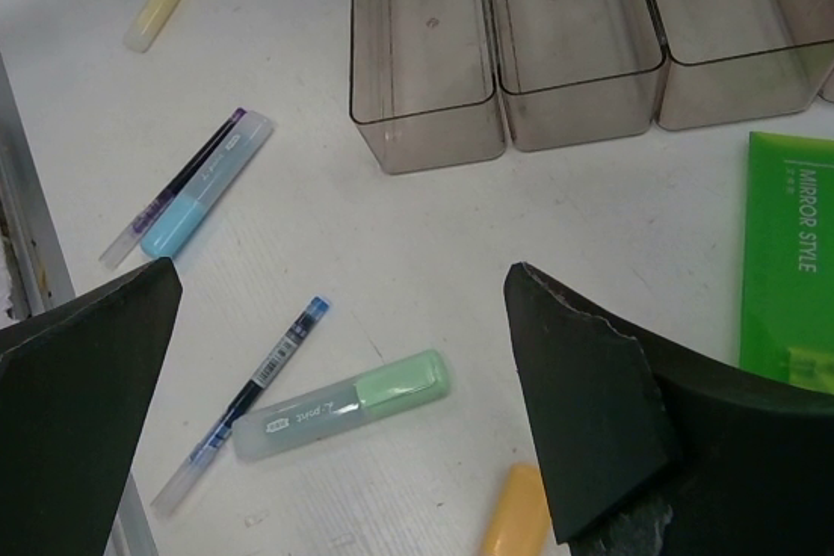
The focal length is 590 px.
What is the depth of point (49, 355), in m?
0.09
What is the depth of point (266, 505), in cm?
30.3
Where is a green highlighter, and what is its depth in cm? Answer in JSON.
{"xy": [343, 404], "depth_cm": 30.0}
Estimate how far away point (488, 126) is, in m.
0.32
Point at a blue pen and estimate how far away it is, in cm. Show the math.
Pixel: (245, 399)
Endpoints: (157, 514), (324, 299)
Apparent span = √((324 - 157)² + (514 - 299)²) = 272 px
Actual span ≈ 14.6 cm
Distance = focal length · actual span / apparent span = 590 · 14.6 / 272 = 31.7 cm
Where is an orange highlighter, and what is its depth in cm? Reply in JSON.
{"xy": [517, 520], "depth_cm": 25.3}
